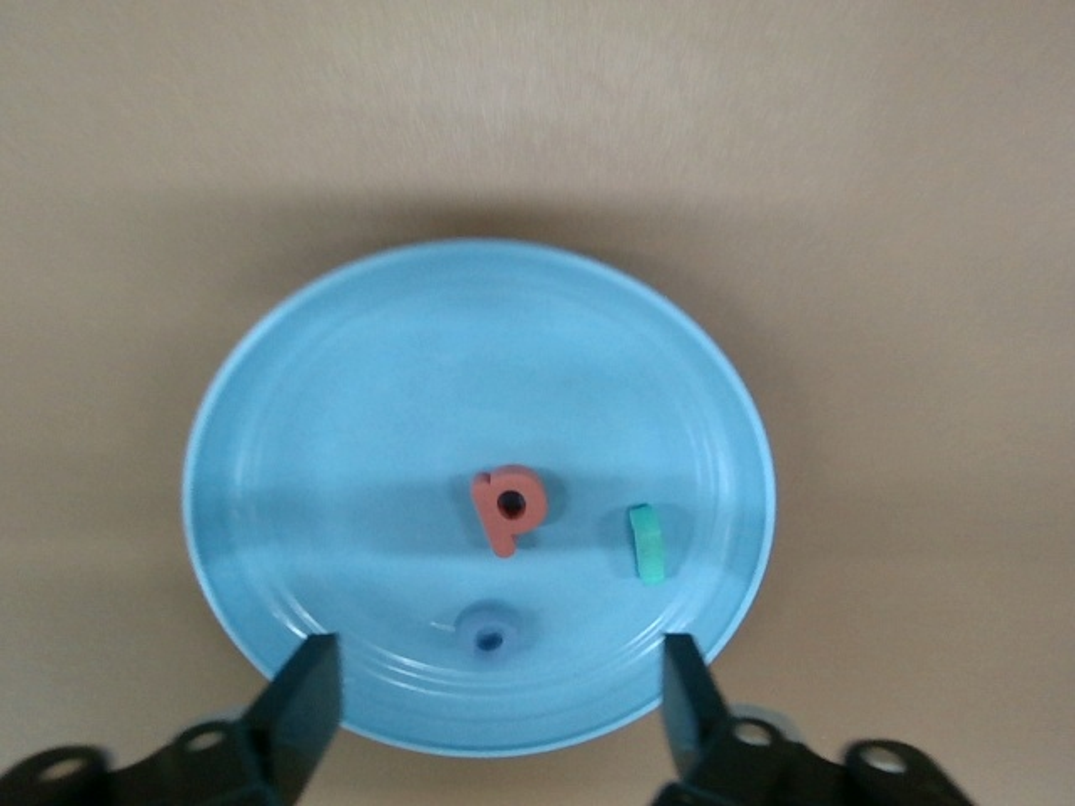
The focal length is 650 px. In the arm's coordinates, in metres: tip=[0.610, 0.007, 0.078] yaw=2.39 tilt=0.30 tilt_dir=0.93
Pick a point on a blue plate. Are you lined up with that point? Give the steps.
Blue plate: at (430, 365)
Where the gripper would land: (506, 501)
Offset right in the image ≈ -0.024 m
Offset up in the image ≈ 0.050 m
Image right, in the arm's axes = (cos(yaw), sin(yaw)) = (cos(2.39), sin(2.39)) = (-0.731, 0.683)
Image up, in the arm's axes = (-sin(yaw), cos(yaw)) = (-0.683, -0.731)
Move = offset right * image right + offset up * image up = -0.024 * (-0.731, 0.683) + 0.050 * (-0.683, -0.731) = (-0.017, -0.053) m
New position = tip + move = (0.610, 0.007) + (-0.017, -0.053) = (0.593, -0.046) m
Distance to move = sqrt((-0.017)^2 + (-0.053)^2) = 0.056 m
Lined up (within 0.02 m)? 0.056 >= 0.02, so no
